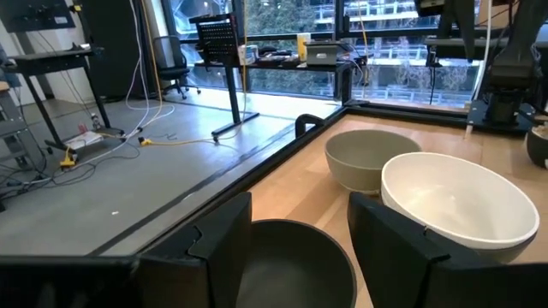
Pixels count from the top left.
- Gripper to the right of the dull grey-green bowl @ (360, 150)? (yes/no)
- no
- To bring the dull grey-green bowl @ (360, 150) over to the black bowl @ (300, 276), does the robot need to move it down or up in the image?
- down
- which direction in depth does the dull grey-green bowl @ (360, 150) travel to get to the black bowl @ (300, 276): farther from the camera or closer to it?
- closer
